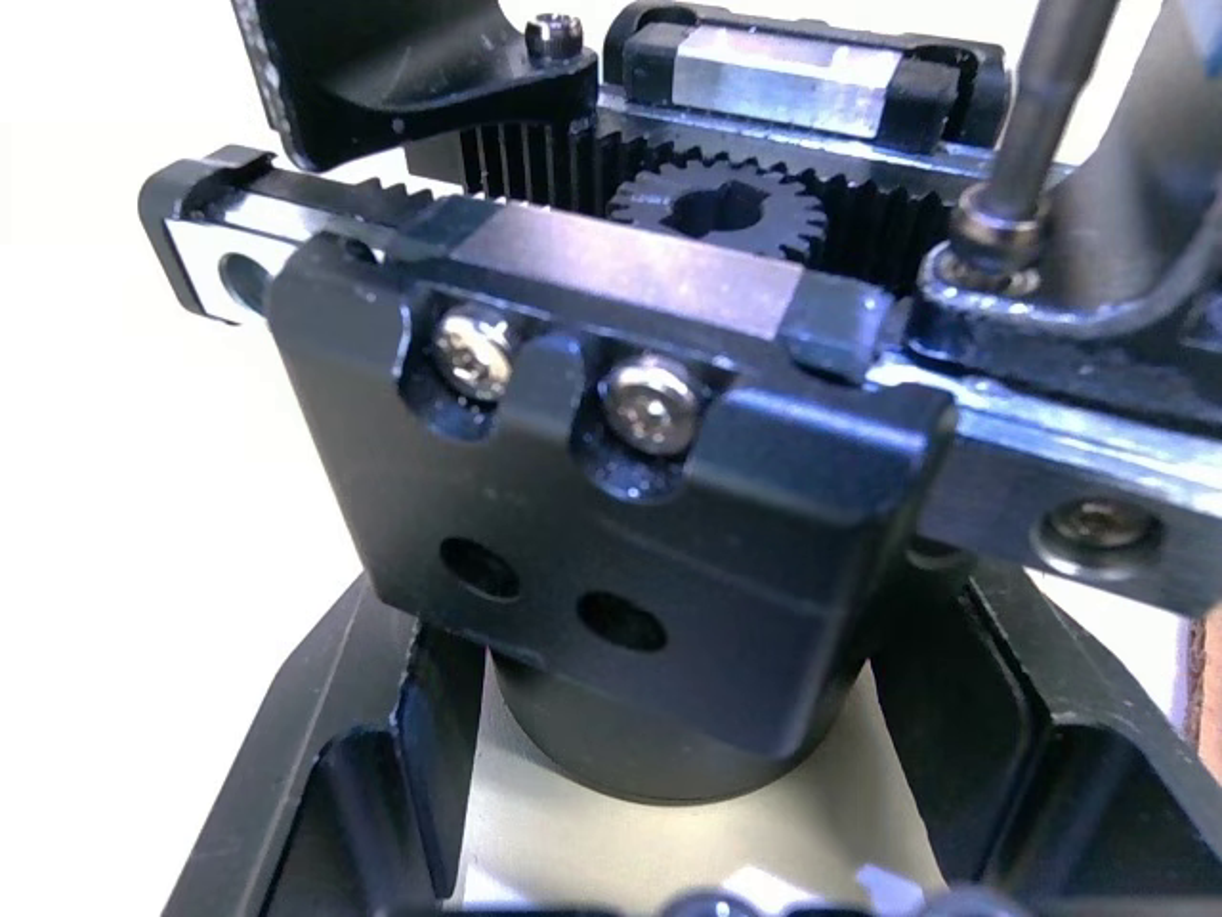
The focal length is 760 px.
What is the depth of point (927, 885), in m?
0.081
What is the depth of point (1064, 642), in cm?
6.3
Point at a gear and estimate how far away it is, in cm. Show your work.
Position in the image: (745, 209)
Edge pixels: (629, 179), (825, 225)
Apparent size = √((825 − 629)² + (225 − 179)²) = 201 px
Real size ≈ 1.5 cm
Depth = focal length × real size ÷ apparent size = 760 × 1.5 ÷ 201 = 5.7 cm
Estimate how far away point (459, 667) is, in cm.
7.4
